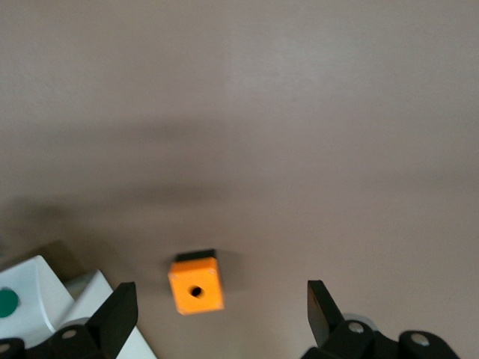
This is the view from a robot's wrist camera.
<question>How far away is the green-capped button from the hand's fingertips, in centimetres? No need to be exact. Leave out the unit.</question>
<answer>40</answer>
